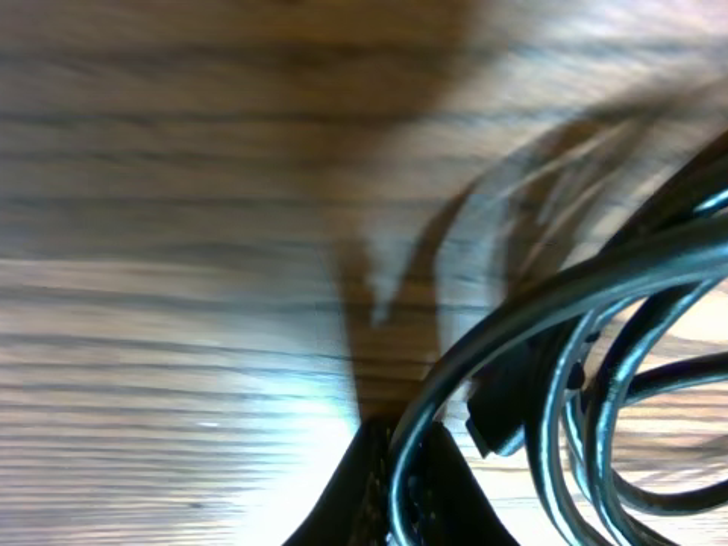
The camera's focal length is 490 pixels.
Depth reading at the surface at 231,420?
A. 9 cm B. 5 cm
A
How far is the surface at 671,348 located from the surface at 407,379?
A. 8 cm B. 5 cm
B
The surface at 396,461 — depth?
A. 8 cm B. 31 cm C. 4 cm D. 16 cm
A
How far would I have to move to get from the surface at 396,461 to the surface at 175,329 in a straight line? Answer in cm. Roughly is fine.
4 cm
how far is the surface at 213,357 from the surface at 231,420 in real life
Answer in cm. Roughly is fine.
2 cm
I'd like the distance from the camera to the surface at 671,348.
A. 13 cm B. 8 cm
B
what depth is the surface at 175,329 at
A. 13 cm B. 4 cm C. 23 cm D. 7 cm
D
